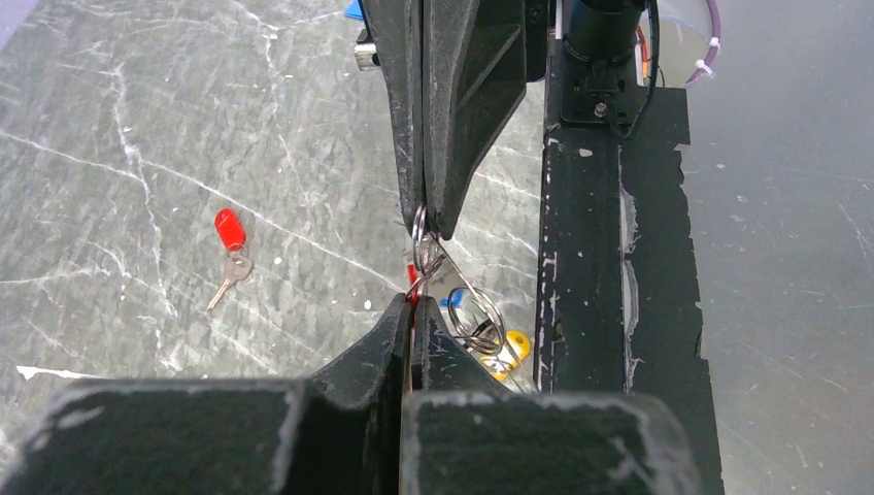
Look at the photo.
If the photo were cut vertically halfway between the red-headed key at x=229, y=227 and the yellow tag at x=499, y=363, would the red-headed key at x=229, y=227 be on the right or left piece?
Answer: left
Seen from the camera, does reaching the yellow tag at x=499, y=363 from its right put the hand between the red-headed key at x=229, y=227 and the yellow tag at x=499, y=363?
Answer: no
Were the silver key at x=238, y=267 exchanged with an item placed at the very middle of the picture, in which direction, right or left, would the item be carried?
Answer: left
The silver key at x=238, y=267 would fall on which page of a book spread, right or left, if the image is printed mirrored?
Answer: right
If y grows downward from the top of the photo, does the red-headed key at x=229, y=227 have a smaller y than the yellow tag at x=499, y=363?
Answer: yes
